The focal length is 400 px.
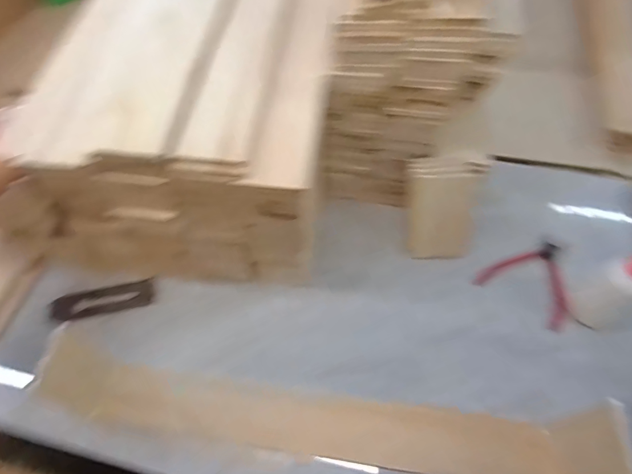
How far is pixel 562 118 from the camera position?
81.0 cm

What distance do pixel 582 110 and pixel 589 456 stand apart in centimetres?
61.1

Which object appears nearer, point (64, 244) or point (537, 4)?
point (64, 244)

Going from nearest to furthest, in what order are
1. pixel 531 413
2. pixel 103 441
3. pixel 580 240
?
pixel 103 441, pixel 531 413, pixel 580 240

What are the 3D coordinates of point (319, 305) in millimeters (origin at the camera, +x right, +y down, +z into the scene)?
(4, 107, 620)

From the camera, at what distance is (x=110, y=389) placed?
1.574 ft

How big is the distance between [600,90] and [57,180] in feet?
2.962

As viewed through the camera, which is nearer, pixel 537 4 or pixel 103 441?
pixel 103 441

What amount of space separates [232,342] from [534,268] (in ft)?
1.510

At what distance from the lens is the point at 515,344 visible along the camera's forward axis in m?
0.550

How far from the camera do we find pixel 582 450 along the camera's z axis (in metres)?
0.443

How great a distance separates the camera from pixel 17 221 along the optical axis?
456 mm

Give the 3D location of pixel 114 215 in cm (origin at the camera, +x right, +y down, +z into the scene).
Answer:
(-24.0, -2.5, 46.6)

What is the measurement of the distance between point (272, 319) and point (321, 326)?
0.077 metres

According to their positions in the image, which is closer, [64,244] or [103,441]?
[103,441]

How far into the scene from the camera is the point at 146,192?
16.93 inches

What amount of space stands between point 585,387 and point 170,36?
68.9 cm

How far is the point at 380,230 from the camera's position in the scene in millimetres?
612

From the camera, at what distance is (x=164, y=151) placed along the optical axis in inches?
15.88

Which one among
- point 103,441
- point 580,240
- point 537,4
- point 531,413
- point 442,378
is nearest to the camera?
point 103,441

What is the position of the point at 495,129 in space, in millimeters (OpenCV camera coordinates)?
(388, -232, 924)

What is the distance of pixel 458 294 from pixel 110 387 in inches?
19.02

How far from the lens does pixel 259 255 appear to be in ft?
1.777
